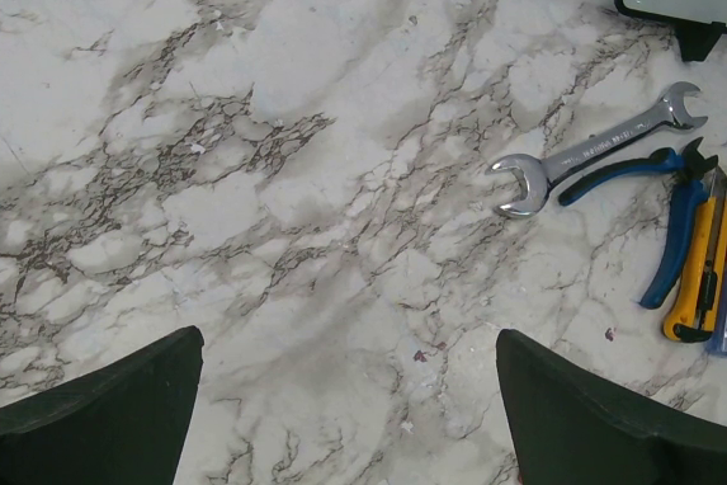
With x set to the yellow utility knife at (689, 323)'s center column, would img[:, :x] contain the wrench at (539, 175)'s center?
yes

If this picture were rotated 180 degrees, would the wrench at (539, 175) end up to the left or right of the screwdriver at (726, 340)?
right

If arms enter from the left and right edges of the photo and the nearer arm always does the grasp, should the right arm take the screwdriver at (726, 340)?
yes

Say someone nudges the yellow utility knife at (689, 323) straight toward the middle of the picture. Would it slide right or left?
left

